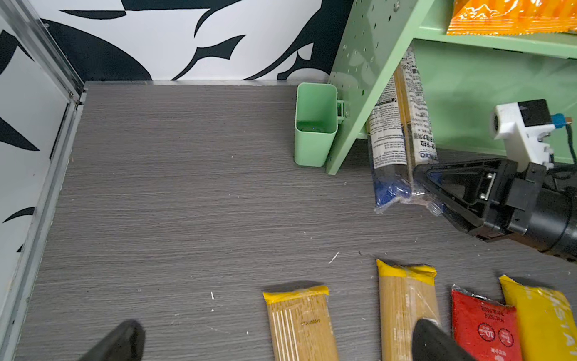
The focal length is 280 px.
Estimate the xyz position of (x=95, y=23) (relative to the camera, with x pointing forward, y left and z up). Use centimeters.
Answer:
(46.1, 33.4, 25.4)

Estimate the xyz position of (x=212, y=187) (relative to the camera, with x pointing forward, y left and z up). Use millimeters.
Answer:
(463, 128, -10)

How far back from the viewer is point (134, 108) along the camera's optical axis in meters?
0.510

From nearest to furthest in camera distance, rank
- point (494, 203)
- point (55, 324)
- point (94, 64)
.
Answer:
point (494, 203) < point (55, 324) < point (94, 64)

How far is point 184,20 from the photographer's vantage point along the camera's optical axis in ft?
1.569

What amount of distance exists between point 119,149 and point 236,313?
0.327 metres

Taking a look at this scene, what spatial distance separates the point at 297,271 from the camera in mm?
420

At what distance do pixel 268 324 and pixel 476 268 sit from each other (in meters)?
0.336

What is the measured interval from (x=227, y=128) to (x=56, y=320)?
1.205ft

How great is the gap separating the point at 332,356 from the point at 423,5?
0.369 meters

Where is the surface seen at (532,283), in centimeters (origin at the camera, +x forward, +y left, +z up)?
(45.8, -37.9, -15.1)

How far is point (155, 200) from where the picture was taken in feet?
1.447

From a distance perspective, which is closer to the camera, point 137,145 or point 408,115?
point 408,115

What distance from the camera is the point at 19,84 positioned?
1.420 ft

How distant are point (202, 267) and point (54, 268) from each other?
209mm

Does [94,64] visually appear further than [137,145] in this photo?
Yes

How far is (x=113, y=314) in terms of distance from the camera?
0.367 m

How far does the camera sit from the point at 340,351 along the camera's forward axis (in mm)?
383

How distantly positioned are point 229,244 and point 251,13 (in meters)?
0.371

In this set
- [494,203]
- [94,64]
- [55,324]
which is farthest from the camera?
[94,64]

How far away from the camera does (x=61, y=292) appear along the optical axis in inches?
14.58

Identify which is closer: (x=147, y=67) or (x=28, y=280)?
(x=28, y=280)

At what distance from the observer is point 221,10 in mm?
473
